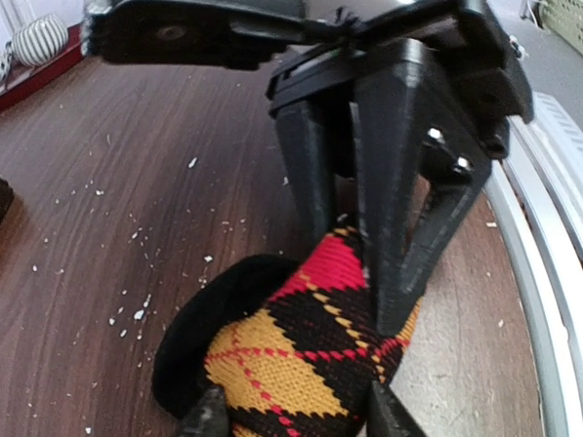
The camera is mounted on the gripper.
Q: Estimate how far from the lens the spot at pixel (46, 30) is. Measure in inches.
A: around 15 inches
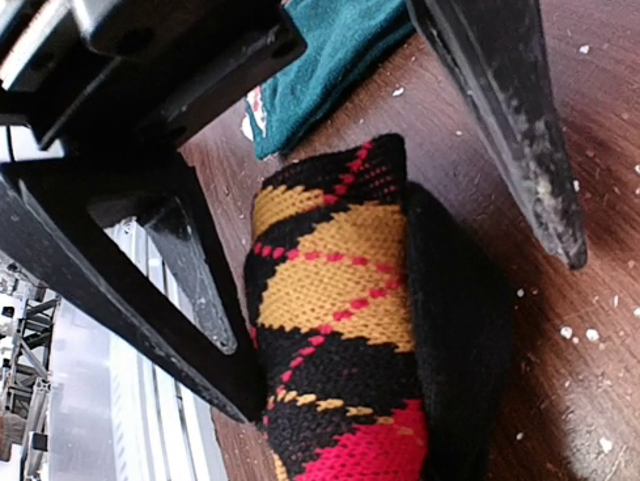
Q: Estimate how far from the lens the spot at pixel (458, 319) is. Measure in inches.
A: around 3 inches
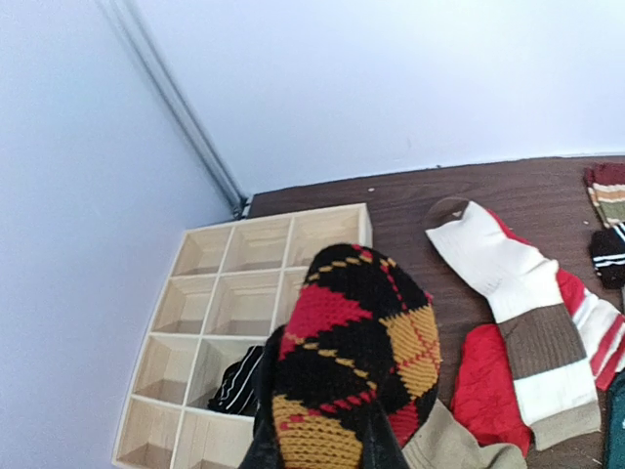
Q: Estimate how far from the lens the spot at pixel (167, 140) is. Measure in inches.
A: around 17 inches
